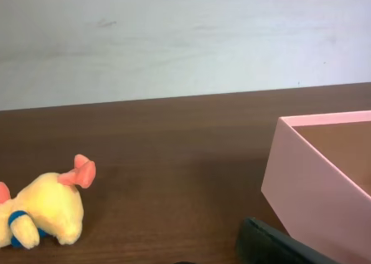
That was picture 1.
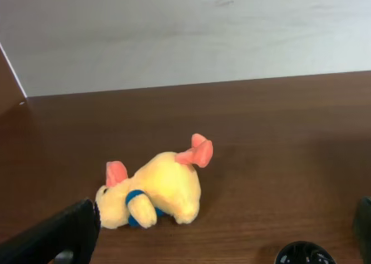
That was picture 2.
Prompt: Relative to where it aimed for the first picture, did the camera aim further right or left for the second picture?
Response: Left

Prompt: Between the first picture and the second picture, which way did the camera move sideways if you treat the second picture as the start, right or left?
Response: Right

